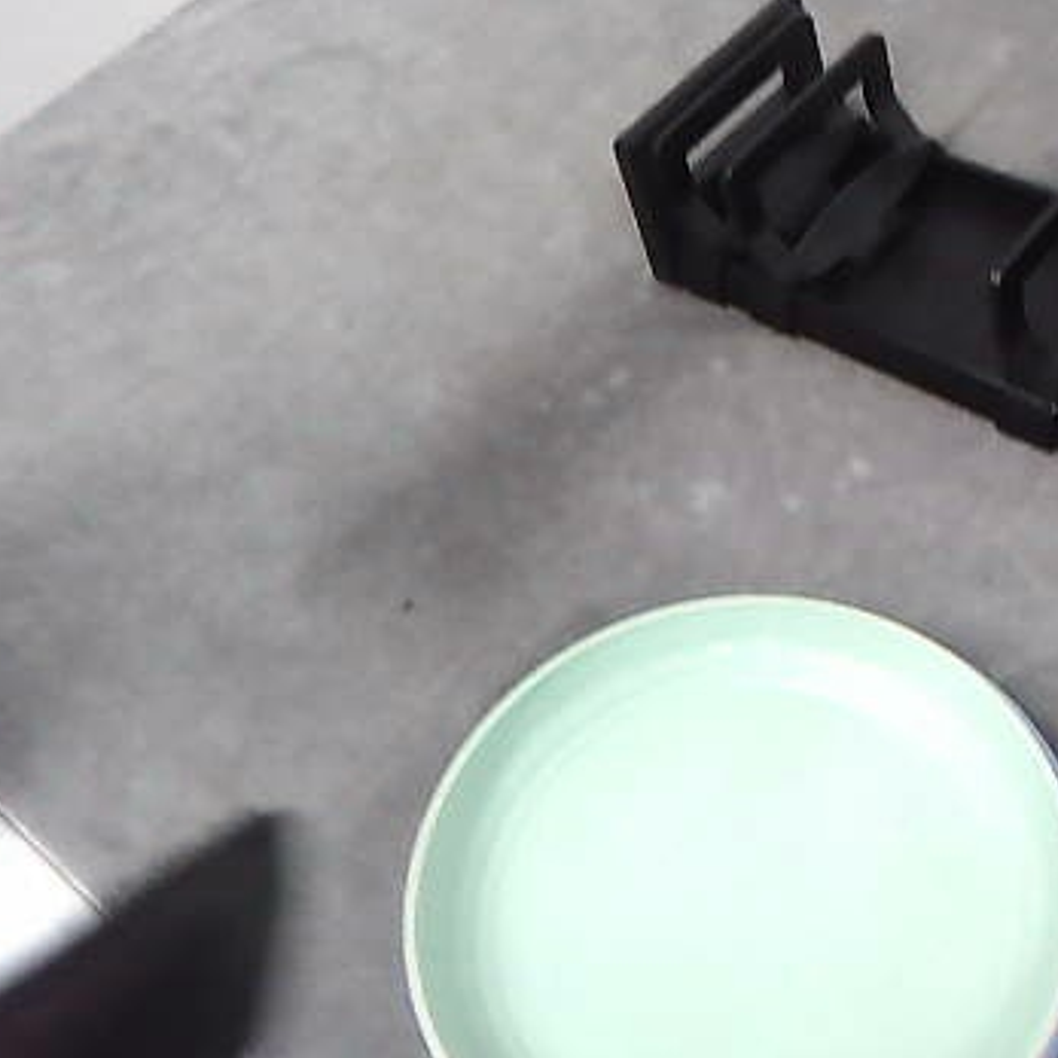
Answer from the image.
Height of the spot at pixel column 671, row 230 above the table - 3.2 cm
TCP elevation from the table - 31.1 cm
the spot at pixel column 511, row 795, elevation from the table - 2.3 cm
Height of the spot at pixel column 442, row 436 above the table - 0.0 cm
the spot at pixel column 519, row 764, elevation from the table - 2.6 cm
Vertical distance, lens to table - 42.4 cm
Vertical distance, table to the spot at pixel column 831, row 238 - 2.2 cm
